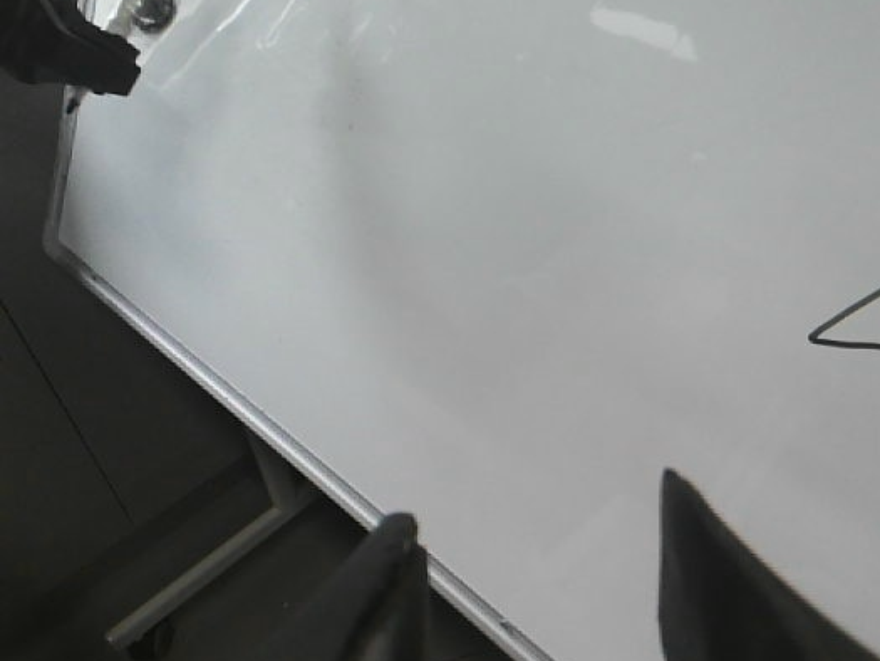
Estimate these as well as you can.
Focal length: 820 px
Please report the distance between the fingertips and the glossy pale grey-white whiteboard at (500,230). 36.4 centimeters
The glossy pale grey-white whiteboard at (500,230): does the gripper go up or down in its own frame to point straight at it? down
